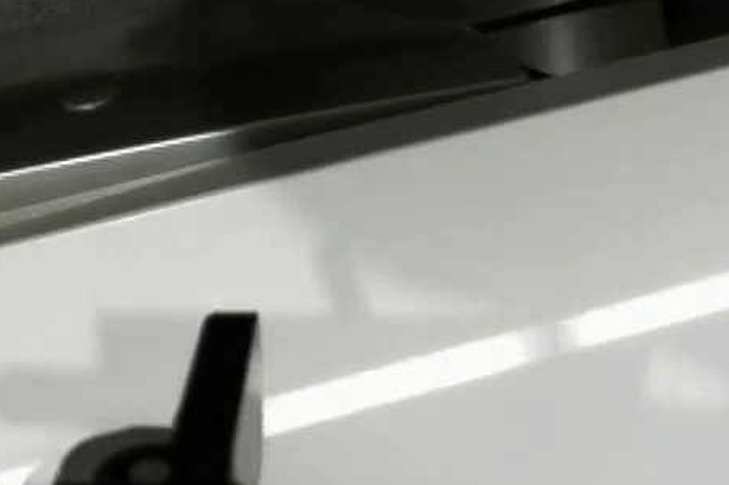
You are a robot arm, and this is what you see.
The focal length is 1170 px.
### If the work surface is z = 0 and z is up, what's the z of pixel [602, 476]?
0.0 centimeters

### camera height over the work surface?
32.3 centimeters

